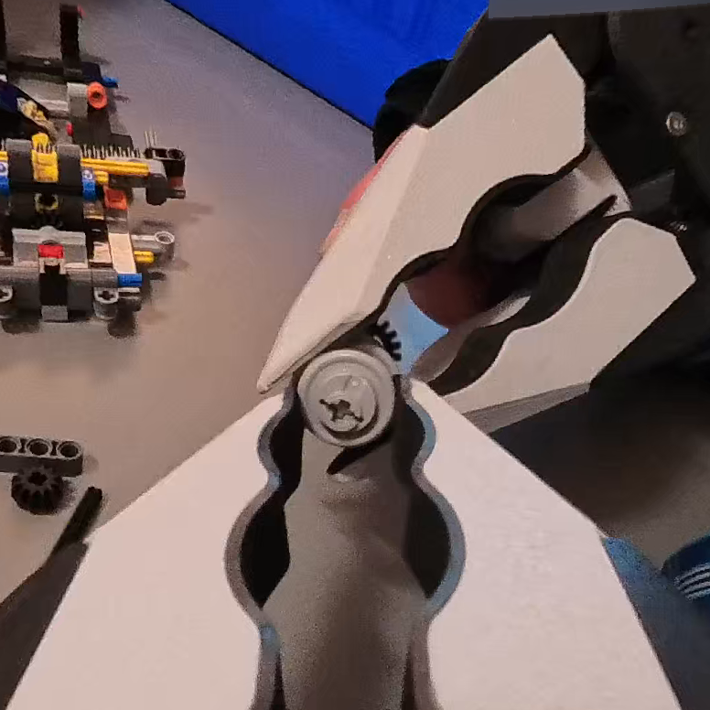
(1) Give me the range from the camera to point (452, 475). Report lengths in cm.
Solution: 10.5 cm
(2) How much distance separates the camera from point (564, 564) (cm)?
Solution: 8.8 cm
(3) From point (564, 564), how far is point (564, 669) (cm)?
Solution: 1.7 cm
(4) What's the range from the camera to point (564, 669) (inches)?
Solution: 2.8 in
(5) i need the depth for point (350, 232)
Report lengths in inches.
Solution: 6.3 in
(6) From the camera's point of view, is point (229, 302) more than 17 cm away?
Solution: yes
